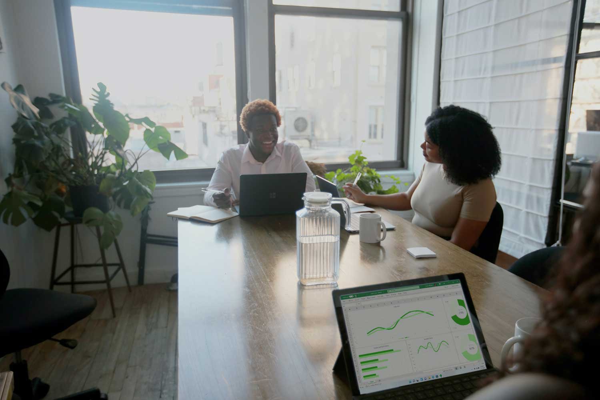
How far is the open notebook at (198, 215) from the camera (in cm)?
218.0
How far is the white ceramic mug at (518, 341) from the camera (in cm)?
83.0
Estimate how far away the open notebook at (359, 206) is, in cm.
233.0
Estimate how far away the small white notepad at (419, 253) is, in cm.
160.2
